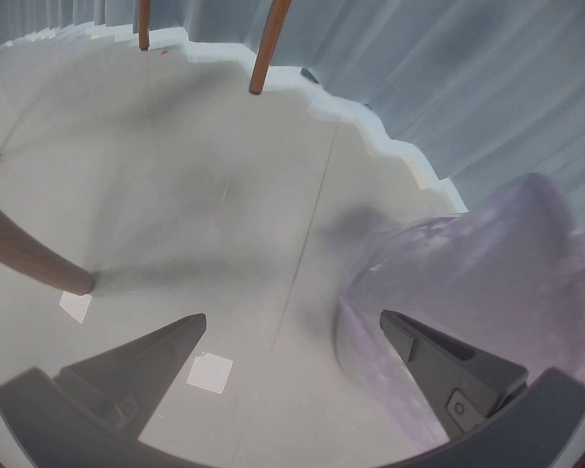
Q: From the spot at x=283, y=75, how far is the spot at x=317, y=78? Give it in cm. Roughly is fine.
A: 9 cm
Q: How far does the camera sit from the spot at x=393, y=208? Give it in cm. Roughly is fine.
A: 35 cm
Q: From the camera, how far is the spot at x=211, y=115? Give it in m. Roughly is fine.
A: 0.25 m
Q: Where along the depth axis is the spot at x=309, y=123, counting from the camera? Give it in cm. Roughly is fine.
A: 33 cm
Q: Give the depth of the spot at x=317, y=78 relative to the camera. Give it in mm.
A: 346 mm
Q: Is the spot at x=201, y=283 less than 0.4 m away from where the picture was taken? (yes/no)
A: yes
